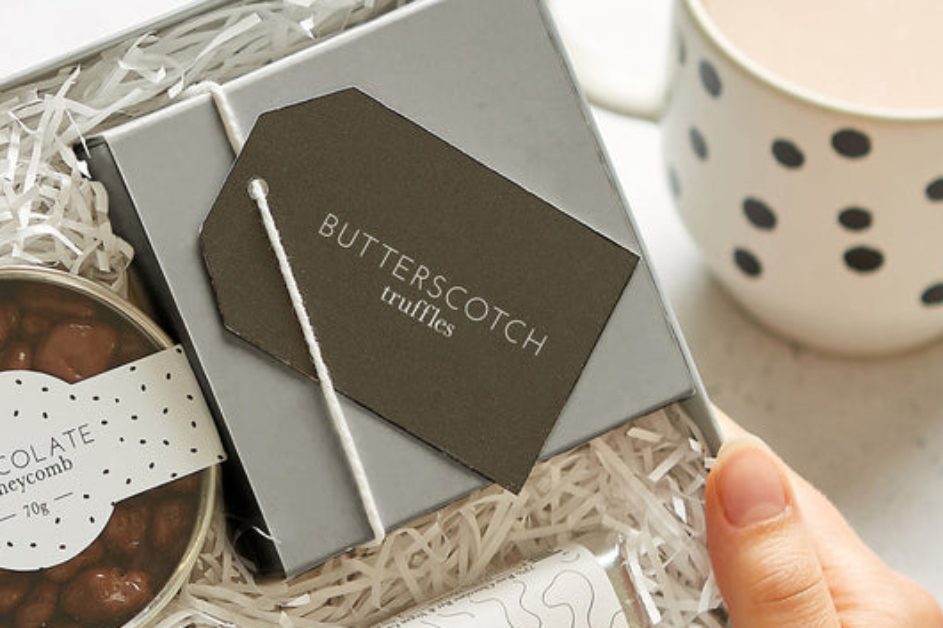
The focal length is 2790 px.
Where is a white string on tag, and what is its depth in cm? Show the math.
Position in the image: (303, 319)
Edges: (214, 82), (383, 538)
Size in the image = √((383 − 214)² + (538 − 82)²) = 486 px
Real size ≈ 9.6 cm
Depth = focal length × real size / size in the image = 2790 × 9.6 / 486 = 55.1 cm
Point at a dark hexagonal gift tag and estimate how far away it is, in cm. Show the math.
Position in the image: (411, 280)
Edges: (237, 162), (575, 381)
Size in the image = √((575 − 237)² + (381 − 162)²) = 403 px
Real size ≈ 8.1 cm
Depth = focal length × real size / size in the image = 2790 × 8.1 / 403 = 56.1 cm
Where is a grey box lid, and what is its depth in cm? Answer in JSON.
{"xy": [486, 116], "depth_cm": 56.3}
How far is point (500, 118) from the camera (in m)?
0.563
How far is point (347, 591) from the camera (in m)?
0.568
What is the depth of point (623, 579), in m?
0.563
